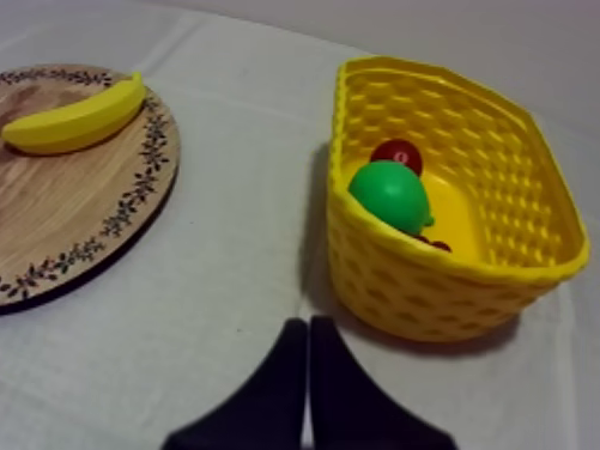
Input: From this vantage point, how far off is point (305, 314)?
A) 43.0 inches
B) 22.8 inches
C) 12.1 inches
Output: C) 12.1 inches
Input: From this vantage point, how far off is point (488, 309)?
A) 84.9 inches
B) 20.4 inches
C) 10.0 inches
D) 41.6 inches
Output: C) 10.0 inches
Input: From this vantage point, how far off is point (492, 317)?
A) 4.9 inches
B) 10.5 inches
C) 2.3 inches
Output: B) 10.5 inches
